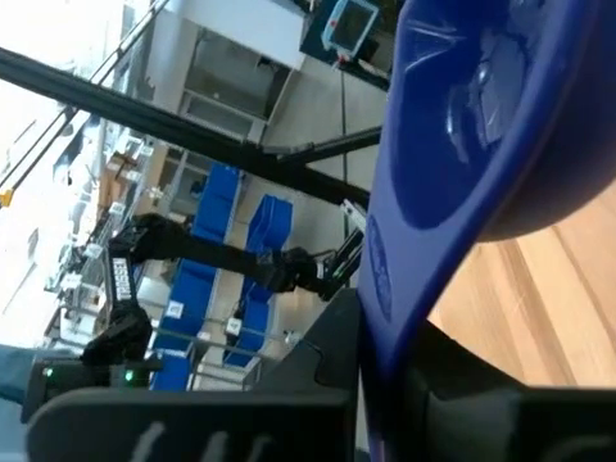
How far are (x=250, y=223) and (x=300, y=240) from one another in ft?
2.539

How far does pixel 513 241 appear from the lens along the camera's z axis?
0.457 metres

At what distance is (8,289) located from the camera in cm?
331.9

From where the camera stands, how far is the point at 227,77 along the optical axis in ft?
16.230

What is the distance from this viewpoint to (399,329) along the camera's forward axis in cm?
7.2

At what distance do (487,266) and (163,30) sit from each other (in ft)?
16.610

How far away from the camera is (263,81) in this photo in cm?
505.7

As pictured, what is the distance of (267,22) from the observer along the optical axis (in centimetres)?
475.2

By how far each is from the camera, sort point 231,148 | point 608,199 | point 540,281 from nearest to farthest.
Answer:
1. point 608,199
2. point 540,281
3. point 231,148

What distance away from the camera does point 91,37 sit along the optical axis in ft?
13.404

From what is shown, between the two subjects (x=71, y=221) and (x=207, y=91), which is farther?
(x=207, y=91)

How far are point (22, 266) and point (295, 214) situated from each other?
2.406 m

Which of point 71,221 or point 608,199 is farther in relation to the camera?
point 71,221

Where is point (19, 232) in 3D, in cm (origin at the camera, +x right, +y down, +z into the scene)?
(-233.8, 1.6, 339.6)

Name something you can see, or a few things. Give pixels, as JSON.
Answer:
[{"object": "bowl", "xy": [507, 103]}]

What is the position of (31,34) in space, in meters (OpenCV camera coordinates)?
(-2.325, -1.656, 3.529)

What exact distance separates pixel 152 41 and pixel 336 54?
2.986 meters

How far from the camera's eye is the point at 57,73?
0.549 m
